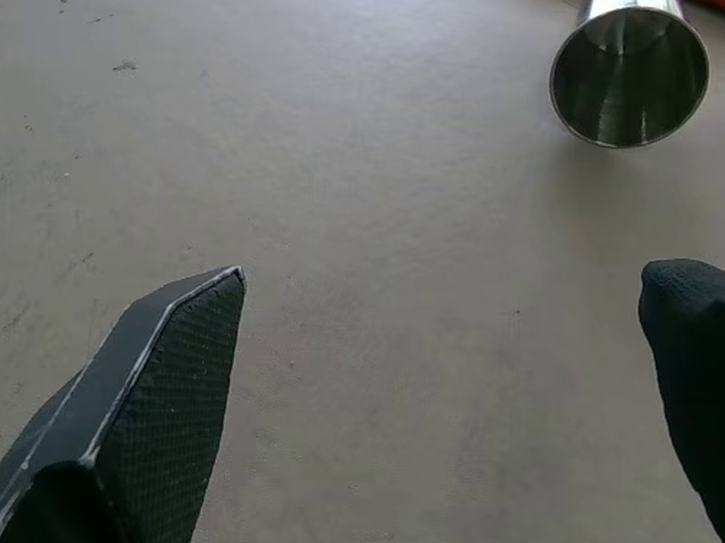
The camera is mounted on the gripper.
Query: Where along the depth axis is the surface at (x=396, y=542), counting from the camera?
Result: It's 14.0cm away.
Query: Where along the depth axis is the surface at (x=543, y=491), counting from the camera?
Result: It's 14.7cm away.
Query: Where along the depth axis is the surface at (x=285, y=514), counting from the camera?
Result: It's 14.2cm away.
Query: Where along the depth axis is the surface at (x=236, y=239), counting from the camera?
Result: It's 19.0cm away.
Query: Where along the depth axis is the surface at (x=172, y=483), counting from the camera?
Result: It's 7.1cm away.
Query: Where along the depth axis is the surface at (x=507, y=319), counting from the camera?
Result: It's 18.2cm away.
